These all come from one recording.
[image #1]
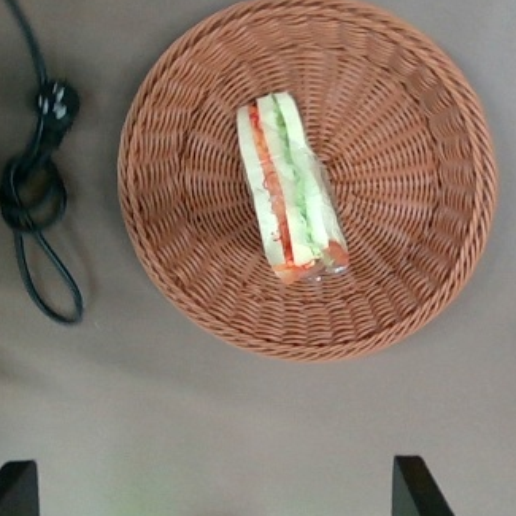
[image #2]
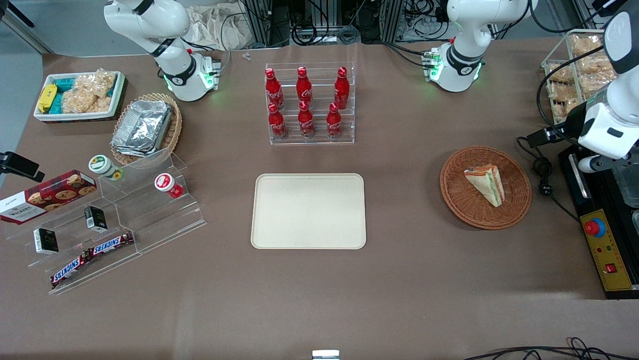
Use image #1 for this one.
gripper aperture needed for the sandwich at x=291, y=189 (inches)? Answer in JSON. {"value_in": 2.1}
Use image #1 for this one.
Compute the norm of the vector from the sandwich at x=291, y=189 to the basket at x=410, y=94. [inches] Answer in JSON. {"value_in": 5.3}
